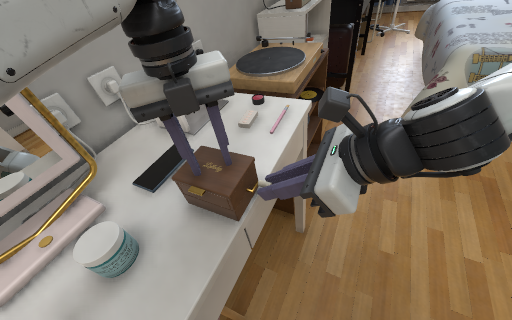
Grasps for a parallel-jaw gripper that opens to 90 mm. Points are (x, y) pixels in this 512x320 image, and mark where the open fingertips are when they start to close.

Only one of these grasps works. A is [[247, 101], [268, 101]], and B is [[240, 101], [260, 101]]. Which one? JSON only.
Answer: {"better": "A", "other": "finger_hits_object"}

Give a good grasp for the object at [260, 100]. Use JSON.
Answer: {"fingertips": [[249, 102], [267, 99]]}

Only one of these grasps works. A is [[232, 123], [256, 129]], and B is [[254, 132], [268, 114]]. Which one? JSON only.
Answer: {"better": "A", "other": "misses"}

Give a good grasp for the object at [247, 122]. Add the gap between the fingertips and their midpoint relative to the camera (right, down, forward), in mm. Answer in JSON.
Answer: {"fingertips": [[235, 123], [263, 113]], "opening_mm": 87, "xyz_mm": [-19, -119, 622]}

